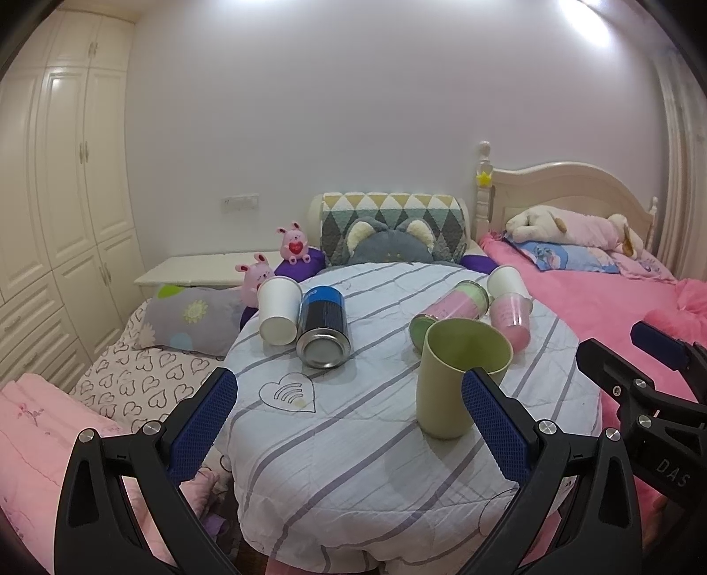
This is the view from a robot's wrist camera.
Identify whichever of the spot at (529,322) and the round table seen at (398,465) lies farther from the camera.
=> the spot at (529,322)
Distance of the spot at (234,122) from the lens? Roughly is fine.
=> 1.15 meters
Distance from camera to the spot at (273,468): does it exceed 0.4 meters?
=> no
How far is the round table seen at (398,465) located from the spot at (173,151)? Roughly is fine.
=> 1.79 meters
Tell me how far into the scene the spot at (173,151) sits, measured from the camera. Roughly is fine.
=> 1.23 meters
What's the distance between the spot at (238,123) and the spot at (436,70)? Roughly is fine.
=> 1.04 meters
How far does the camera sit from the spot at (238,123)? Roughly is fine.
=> 1.15 meters
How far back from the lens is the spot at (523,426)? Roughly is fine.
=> 0.07 meters
